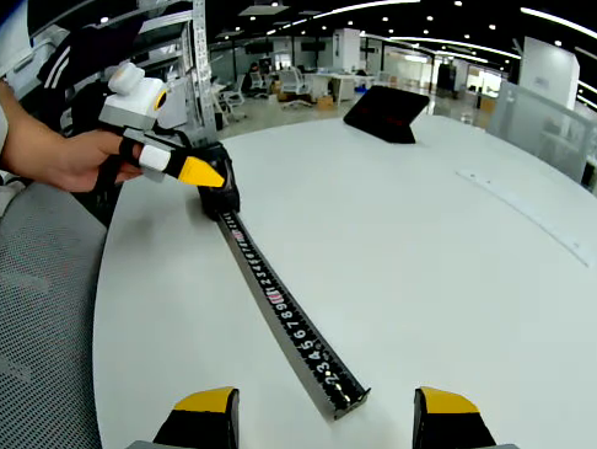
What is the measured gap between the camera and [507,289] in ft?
0.644

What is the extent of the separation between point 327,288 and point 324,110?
4.248 meters

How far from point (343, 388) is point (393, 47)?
6.539m

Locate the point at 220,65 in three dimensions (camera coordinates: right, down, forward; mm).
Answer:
(-1760, -3494, 4743)

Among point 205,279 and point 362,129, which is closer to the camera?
point 205,279

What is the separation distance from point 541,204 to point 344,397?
51.8 cm

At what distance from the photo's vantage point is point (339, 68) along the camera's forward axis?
16.034 feet

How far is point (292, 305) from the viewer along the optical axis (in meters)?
0.188

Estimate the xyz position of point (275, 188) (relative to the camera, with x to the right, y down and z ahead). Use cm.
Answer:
(-3.3, -5.1, 37.1)

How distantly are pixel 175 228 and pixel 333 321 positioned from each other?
23.4 cm

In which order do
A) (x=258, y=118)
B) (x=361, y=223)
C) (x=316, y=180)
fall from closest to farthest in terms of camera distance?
(x=361, y=223) → (x=316, y=180) → (x=258, y=118)

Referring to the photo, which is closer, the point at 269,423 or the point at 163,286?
the point at 269,423

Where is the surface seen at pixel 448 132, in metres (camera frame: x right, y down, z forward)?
(0.462, -0.311, 0.691)

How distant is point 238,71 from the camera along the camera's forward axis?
4959 millimetres

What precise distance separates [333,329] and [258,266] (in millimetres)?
87

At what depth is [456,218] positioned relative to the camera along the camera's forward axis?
0.982 feet

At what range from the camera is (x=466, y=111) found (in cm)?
417.4

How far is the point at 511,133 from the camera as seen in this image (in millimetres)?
801

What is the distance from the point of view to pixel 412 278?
22.0cm

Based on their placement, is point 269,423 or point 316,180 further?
point 316,180

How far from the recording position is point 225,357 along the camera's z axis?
0.166 meters

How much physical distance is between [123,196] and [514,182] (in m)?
0.801

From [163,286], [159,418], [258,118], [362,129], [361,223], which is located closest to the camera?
[159,418]
